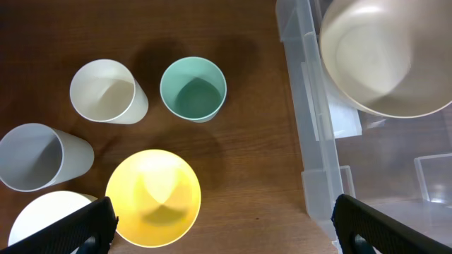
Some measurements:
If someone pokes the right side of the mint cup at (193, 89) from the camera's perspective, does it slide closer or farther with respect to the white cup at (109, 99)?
Closer

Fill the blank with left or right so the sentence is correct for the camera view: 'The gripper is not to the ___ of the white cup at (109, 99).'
Left

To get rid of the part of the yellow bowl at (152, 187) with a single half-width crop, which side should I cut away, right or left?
Left

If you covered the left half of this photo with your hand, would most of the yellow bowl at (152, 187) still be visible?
No

